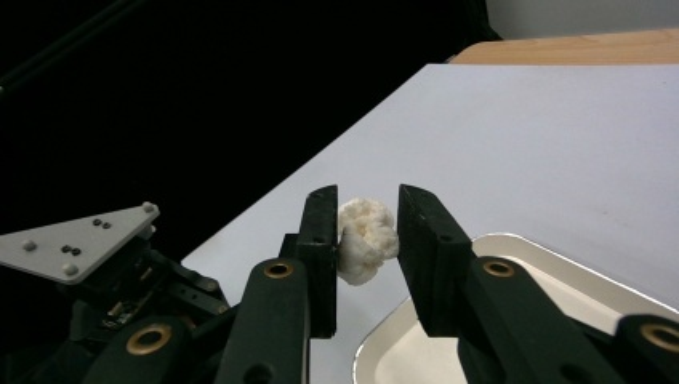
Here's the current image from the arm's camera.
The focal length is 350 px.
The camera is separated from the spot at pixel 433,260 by 8 centimetres.
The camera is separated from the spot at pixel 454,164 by 36 centimetres.
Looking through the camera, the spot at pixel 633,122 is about 28 centimetres away.
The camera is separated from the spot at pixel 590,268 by 22 centimetres.
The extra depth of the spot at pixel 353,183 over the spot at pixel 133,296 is 21 centimetres.
